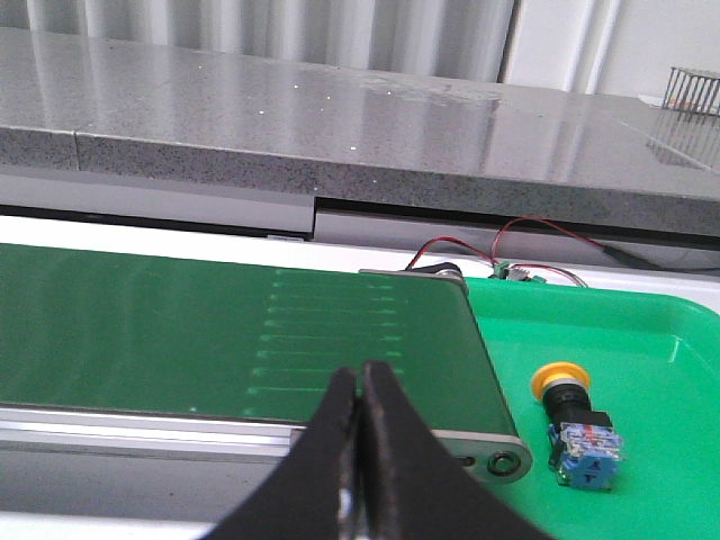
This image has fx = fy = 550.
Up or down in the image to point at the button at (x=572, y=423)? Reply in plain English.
Nudge it down.
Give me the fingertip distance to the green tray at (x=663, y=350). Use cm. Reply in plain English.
41.8 cm in a straight line.
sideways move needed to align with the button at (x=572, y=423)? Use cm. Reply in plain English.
My estimate is 12.4 cm right.
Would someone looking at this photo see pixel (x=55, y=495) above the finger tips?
No.
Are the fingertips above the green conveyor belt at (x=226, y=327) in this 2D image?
No.
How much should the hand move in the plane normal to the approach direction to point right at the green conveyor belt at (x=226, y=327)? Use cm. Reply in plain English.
Move 7.7 cm left and 7.8 cm down.
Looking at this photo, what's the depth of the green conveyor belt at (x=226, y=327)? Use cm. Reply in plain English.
About 31.8 cm from the camera.
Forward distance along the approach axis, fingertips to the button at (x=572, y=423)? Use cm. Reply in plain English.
Roughly 17.1 cm.
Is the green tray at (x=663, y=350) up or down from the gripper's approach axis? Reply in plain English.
Go down.
